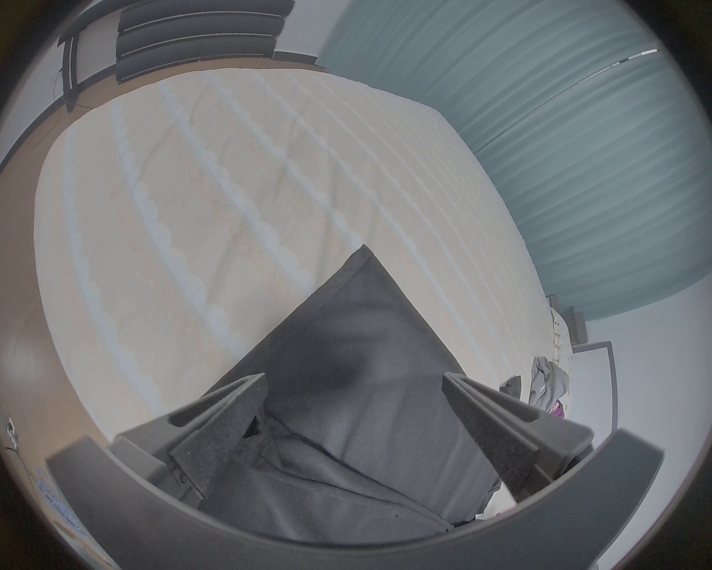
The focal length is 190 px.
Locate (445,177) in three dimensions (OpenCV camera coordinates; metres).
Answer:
(0.231, -0.273, 0.425)

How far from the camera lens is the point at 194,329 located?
114 millimetres

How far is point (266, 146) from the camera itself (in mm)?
185

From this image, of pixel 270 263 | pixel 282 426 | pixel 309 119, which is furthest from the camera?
pixel 309 119

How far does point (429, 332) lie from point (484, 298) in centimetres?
21.6

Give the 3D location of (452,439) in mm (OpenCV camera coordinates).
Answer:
(138, 219, 209)

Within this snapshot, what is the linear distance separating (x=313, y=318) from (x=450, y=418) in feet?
0.767

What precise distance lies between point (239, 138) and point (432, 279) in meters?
0.310

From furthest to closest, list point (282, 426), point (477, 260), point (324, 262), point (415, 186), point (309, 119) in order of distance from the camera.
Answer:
point (477, 260)
point (415, 186)
point (309, 119)
point (324, 262)
point (282, 426)

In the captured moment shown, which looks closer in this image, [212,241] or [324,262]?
[212,241]

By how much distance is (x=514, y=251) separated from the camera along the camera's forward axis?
64.0cm

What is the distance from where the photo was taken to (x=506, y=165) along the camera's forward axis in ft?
3.093

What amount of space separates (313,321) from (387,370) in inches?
3.58

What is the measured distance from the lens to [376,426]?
0.161 metres

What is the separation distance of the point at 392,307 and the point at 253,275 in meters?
0.142

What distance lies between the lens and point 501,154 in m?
0.923

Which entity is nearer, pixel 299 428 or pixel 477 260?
pixel 299 428

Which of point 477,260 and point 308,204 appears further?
point 477,260

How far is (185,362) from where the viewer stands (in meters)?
0.105

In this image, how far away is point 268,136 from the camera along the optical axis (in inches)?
7.48

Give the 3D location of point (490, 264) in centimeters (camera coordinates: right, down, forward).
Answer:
(34.0, -5.2, 42.1)

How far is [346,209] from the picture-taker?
0.217 m

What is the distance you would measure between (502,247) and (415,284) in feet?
1.710
